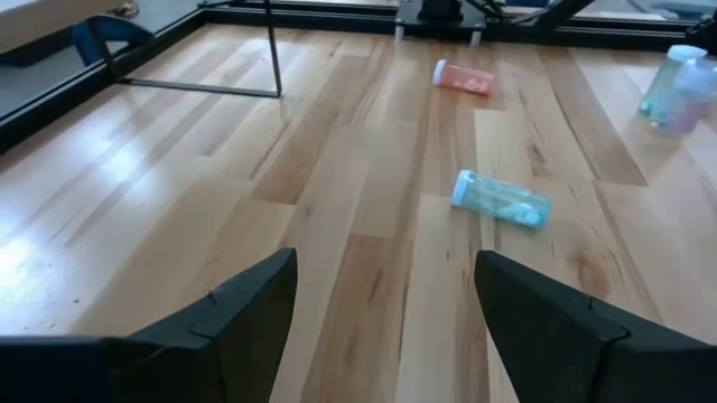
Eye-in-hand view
> Need the closer of the spot at pixel 272,47 and the spot at pixel 433,284 to the camera.
The spot at pixel 433,284.
> Which is the closer of the two, the spot at pixel 421,253 or the spot at pixel 568,293?
The spot at pixel 568,293.
> How far does the spot at pixel 562,312 lie from the point of view of this shot (centimeters)?
Around 7.0 centimetres.
> How much distance separates the camera from the spot at pixel 633,290 (centimeters)?
Around 21.2 centimetres.
> Let me know the depth of the spot at pixel 499,157. Give it in centimeters.
Around 30.6 centimetres.
> Measure the straight-line distance from the spot at pixel 433,284 to the spot at pixel 568,293. Give it in centimeters.
Around 14.2 centimetres.
